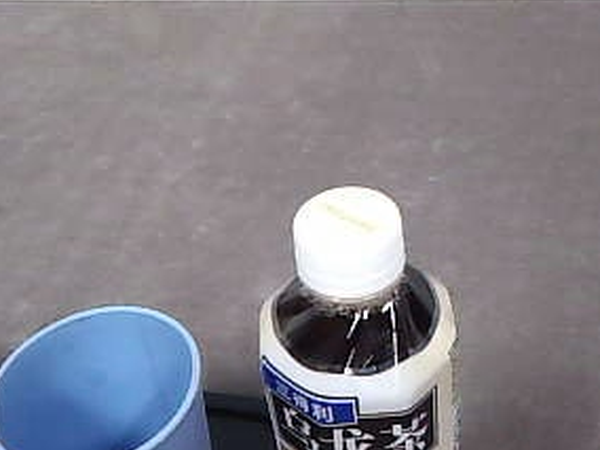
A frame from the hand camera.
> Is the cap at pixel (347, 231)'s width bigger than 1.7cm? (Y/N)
Y
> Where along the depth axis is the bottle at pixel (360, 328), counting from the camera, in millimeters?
270mm
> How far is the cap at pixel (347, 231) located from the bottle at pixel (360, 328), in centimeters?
2.9cm
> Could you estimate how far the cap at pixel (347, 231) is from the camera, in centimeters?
26.3cm
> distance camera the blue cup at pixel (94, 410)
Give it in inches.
16.1in
